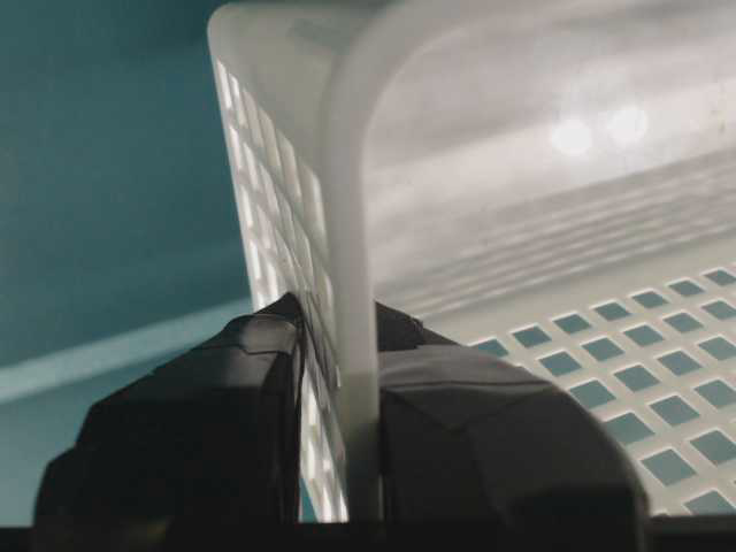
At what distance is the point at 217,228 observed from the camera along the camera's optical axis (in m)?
0.277

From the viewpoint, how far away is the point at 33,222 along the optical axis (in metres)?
0.253

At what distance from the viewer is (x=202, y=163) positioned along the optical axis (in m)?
0.263

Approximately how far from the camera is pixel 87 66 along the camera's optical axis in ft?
0.771

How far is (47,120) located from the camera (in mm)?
240

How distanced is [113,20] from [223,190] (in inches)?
2.74

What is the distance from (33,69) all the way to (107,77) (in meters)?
0.022

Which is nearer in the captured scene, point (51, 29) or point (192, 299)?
point (51, 29)

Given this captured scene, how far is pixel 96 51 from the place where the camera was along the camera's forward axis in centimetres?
23.2

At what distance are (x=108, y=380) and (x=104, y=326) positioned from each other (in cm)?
2.5

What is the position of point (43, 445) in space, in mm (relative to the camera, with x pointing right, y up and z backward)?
(-125, -70, -294)

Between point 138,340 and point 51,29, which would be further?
point 138,340

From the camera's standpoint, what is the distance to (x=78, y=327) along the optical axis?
0.276m

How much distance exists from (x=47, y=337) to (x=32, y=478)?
6.8 centimetres

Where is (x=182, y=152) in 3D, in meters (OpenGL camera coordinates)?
(-0.061, 0.041, -0.258)

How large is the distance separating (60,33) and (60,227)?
67 millimetres

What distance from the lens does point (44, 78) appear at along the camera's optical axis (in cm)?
23.3

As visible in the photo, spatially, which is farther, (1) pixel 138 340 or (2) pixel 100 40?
(1) pixel 138 340

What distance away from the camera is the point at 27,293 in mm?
263

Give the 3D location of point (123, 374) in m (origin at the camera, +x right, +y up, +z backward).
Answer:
(-0.092, -0.041, -0.292)
